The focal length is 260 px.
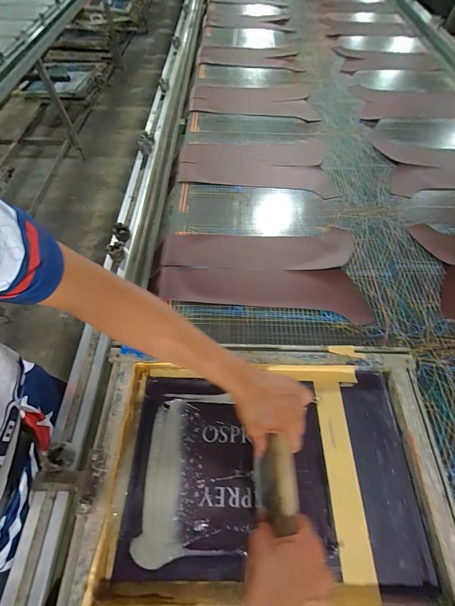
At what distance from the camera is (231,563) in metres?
0.37

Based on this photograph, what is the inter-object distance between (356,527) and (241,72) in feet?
4.61

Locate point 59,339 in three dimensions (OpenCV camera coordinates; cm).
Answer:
(-80.7, 17.7, 127.2)

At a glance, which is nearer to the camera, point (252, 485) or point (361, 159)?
point (252, 485)

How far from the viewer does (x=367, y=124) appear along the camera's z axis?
2.898 feet

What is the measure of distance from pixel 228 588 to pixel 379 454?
0.30m

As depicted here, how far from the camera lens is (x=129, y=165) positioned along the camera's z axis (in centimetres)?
196.7

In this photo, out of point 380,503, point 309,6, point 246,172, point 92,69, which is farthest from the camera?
point 92,69

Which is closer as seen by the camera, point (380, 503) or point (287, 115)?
point (380, 503)

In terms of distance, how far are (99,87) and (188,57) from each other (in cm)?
143.8

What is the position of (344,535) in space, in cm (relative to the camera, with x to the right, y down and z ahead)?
(17.3, 34.5, 39.2)

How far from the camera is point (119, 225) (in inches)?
24.24

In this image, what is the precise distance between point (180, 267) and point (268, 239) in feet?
0.77

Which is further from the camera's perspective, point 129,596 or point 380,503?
point 380,503

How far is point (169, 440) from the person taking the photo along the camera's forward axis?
44.7cm

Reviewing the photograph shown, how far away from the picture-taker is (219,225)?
0.68 metres

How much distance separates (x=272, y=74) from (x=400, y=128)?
1.721 ft

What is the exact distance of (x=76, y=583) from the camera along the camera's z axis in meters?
0.34

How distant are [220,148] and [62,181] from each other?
5.204 ft

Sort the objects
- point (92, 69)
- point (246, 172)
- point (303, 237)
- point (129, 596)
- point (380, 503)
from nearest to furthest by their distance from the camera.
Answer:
1. point (129, 596)
2. point (380, 503)
3. point (303, 237)
4. point (246, 172)
5. point (92, 69)

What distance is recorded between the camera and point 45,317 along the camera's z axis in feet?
4.35

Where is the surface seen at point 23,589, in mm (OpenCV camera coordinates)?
(-271, 382, 352)

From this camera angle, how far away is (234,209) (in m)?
0.70
